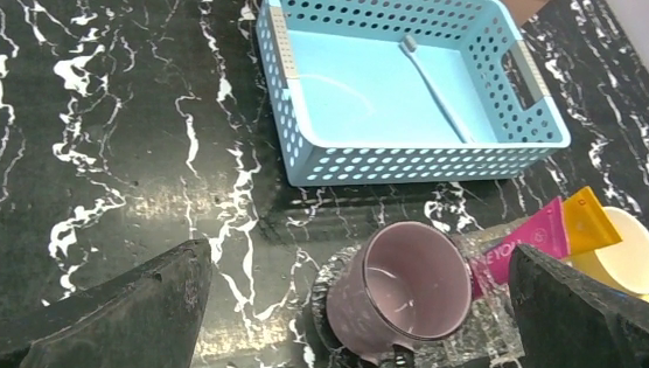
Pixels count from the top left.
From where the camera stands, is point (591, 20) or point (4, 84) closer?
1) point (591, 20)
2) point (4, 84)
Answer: 2)
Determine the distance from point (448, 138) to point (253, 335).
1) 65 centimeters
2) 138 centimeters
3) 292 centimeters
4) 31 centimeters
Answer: 4)
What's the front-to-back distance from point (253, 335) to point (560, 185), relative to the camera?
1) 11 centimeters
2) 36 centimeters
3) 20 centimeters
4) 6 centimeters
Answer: 3)
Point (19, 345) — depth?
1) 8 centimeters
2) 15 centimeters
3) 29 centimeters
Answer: 1)
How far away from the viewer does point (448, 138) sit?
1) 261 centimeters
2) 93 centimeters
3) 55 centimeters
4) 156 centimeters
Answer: 3)
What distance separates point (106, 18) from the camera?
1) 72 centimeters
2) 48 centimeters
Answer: 2)
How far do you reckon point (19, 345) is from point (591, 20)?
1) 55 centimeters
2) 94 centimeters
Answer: 2)
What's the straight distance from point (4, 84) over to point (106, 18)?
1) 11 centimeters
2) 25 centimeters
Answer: 1)
